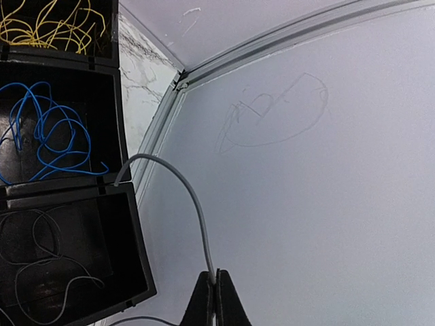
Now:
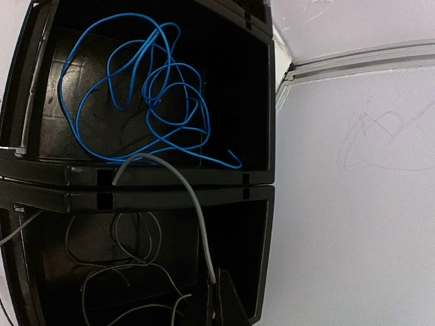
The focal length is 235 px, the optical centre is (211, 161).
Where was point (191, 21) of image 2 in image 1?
[51, 77]
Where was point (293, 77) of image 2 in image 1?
[187, 83]
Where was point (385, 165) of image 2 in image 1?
[253, 144]
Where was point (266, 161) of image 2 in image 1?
[120, 165]
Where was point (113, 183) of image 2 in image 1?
[7, 195]
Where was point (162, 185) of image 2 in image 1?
[35, 191]
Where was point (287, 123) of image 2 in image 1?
[181, 127]
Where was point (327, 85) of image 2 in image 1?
[214, 85]
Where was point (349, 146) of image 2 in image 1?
[224, 135]
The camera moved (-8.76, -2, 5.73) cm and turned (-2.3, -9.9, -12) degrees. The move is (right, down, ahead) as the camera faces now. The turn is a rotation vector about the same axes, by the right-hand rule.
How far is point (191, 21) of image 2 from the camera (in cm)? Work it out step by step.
In image 1: (51, 77)
Lens distortion: too large to triangulate
Estimated depth ≈ 14.1 cm
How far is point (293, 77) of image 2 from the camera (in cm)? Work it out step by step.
In image 1: (187, 83)
Lens distortion: too large to triangulate
Estimated depth ≈ 40.3 cm
